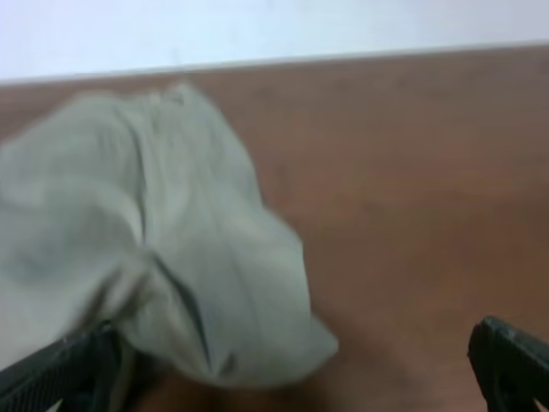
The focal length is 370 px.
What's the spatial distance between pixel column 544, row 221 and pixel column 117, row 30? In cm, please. ~57.6 cm
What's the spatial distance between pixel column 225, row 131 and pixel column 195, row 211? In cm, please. ~10.4 cm
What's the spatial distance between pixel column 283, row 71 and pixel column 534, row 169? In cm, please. ~36.4 cm
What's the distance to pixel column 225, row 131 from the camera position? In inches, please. Around 12.4 in.
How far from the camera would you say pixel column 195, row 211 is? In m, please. It's about 0.235 m away.
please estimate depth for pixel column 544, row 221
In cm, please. Around 31.1 cm.
